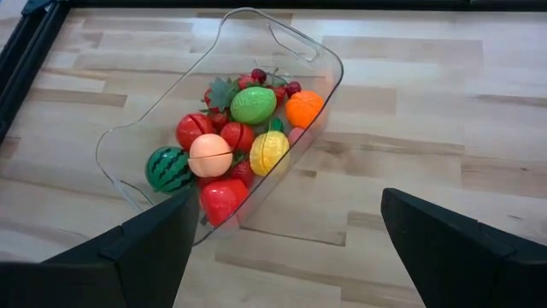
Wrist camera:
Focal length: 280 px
Is it the tupperware seen at (325, 63) or the surface at (391, 158) that's farther from the camera? the tupperware seen at (325, 63)
Which is more close to camera, the surface at (264, 294) or the surface at (458, 284)? the surface at (458, 284)
farther from camera: the surface at (382, 13) or the surface at (382, 269)? the surface at (382, 13)
How far away does the surface at (332, 254) sit from the point where this was shot? No need to be exact. 13 in
In three-dimensional space, how far apart are the tupperware seen at (325, 63) and the surface at (382, 269)? No need to be exact. 11 in
